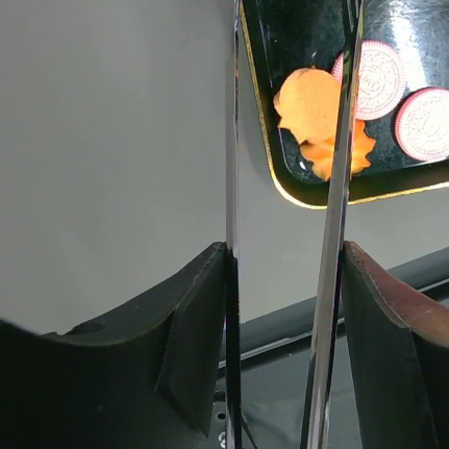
Which vertical edge of the frame is not the closest one to the pink cookie located at (381,66), right or left?

left

If this photo were printed on thin paper and viewed from the back against a light, which side would the pink cookie located at (381,66) be on, left or right?

left

